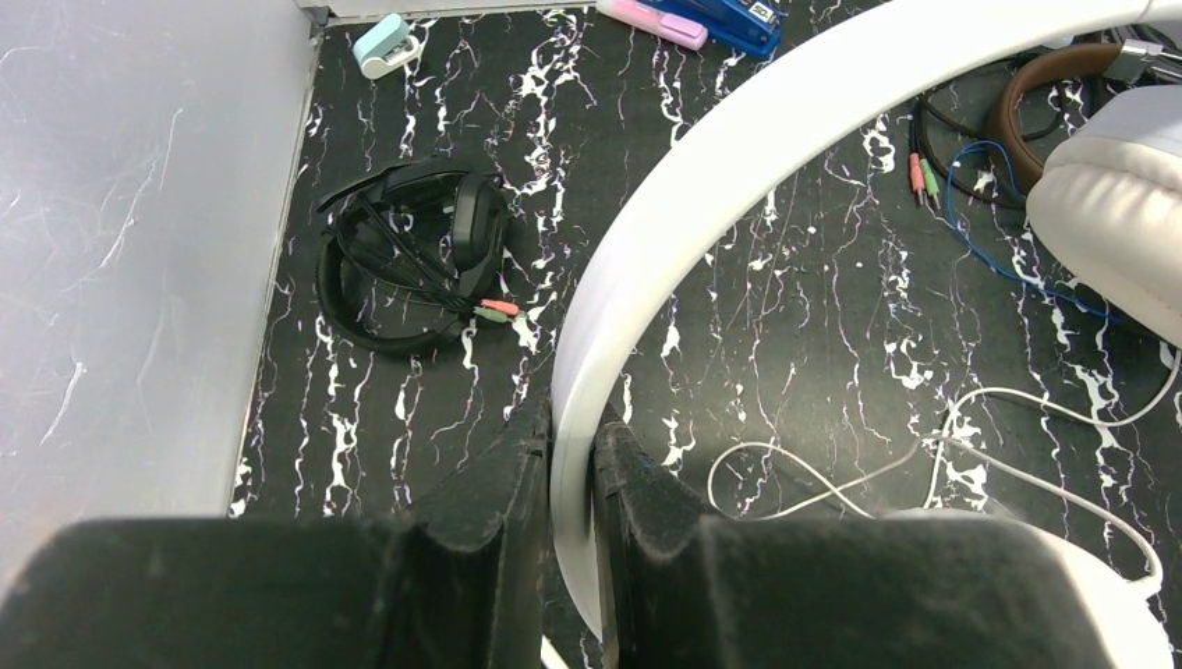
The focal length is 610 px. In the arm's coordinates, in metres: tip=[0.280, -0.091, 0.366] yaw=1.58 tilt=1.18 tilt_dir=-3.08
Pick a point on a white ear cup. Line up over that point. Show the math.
White ear cup: pixel (1106, 195)
Spot straight below the gripper: (633, 490)
Gap right in the picture ≈ 0.104 m
Gap up in the picture ≈ 0.031 m
Picture right, in the arm's axes = (cos(yaw), sin(yaw)) = (cos(1.58), sin(1.58)) = (-0.009, 1.000)
Picture up, in the arm's axes = (-sin(yaw), cos(yaw)) = (-1.000, -0.009)
Move = gap right × picture right + gap up × picture up = 0.104 × (-0.009, 1.000) + 0.031 × (-1.000, -0.009) = (-0.032, 0.104) m
Goal = tip + move = (0.280, -0.091) + (-0.032, 0.104) = (0.248, 0.013) m
Distance to move = √((-0.032)² + 0.104²) = 0.109 m
Lined up before the move (within 0.02 m)? 0.109 ≥ 0.02, so no
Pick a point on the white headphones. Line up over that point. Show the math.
White headphones: pixel (736, 154)
Spot straight below the gripper: (633, 490)
Gap right in the picture ≈ 0.034 m
Gap up in the picture ≈ 0.028 m
Picture right, in the arm's axes = (cos(yaw), sin(yaw)) = (cos(1.58), sin(1.58)) = (-0.009, 1.000)
Picture up, in the arm's axes = (-sin(yaw), cos(yaw)) = (-1.000, -0.009)
Move = gap right × picture right + gap up × picture up = 0.034 × (-0.009, 1.000) + 0.028 × (-1.000, -0.009) = (-0.028, 0.034) m
Goal = tip + move = (0.280, -0.091) + (-0.028, 0.034) = (0.252, -0.057) m
Distance to move = √((-0.028)² + 0.034²) = 0.044 m
Lined up before the move (within 0.02 m)? 0.044 ≥ 0.02, so no
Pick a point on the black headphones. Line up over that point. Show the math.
Black headphones: pixel (428, 188)
Spot straight below the gripper: (633, 490)
Gap right in the picture ≈ -0.169 m
Gap up in the picture ≈ 0.253 m
Picture right, in the arm's axes = (cos(yaw), sin(yaw)) = (cos(1.58), sin(1.58)) = (-0.009, 1.000)
Picture up, in the arm's axes = (-sin(yaw), cos(yaw)) = (-1.000, -0.009)
Move = gap right × picture right + gap up × picture up = -0.169 × (-0.009, 1.000) + 0.253 × (-1.000, -0.009) = (-0.251, -0.171) m
Goal = tip + move = (0.280, -0.091) + (-0.251, -0.171) = (0.029, -0.262) m
Distance to move = √((-0.251)² + (-0.171)²) = 0.304 m
Lined up before the move (within 0.02 m)? 0.304 ≥ 0.02, so no
